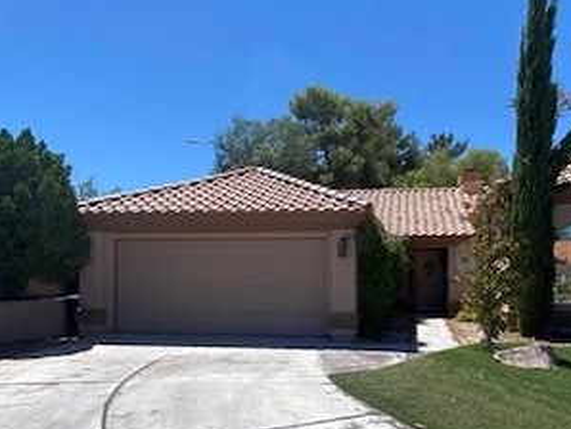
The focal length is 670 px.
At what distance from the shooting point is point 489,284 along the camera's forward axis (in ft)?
38.5

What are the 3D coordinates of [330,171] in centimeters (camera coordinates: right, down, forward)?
(282, -253, 4090)

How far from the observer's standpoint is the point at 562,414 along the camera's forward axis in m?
7.22

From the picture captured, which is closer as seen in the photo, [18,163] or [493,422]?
[493,422]

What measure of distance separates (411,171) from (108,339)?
105 feet

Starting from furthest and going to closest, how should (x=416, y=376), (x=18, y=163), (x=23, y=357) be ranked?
(x=18, y=163), (x=23, y=357), (x=416, y=376)

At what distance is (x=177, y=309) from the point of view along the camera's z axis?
1588cm

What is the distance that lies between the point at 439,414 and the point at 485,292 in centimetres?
518

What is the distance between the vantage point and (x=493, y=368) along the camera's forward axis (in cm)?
989

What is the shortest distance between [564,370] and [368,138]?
32.3 meters

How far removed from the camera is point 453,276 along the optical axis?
20904 millimetres

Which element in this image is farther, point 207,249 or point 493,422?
point 207,249

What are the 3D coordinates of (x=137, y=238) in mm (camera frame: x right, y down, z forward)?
(-3472, 608, 16225)

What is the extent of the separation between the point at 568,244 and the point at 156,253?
10383 mm

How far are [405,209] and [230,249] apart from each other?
9.65 meters

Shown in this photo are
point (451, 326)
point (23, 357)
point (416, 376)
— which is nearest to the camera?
point (416, 376)

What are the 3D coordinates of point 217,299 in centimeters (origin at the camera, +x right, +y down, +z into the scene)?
(-155, 201, 1570)

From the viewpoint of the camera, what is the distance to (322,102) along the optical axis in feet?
140

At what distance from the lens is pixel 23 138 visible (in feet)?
49.7

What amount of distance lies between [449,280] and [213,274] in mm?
8877

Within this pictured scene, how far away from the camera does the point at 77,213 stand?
618 inches

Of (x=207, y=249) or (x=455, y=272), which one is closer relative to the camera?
(x=207, y=249)

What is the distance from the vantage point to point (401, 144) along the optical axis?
4473 cm
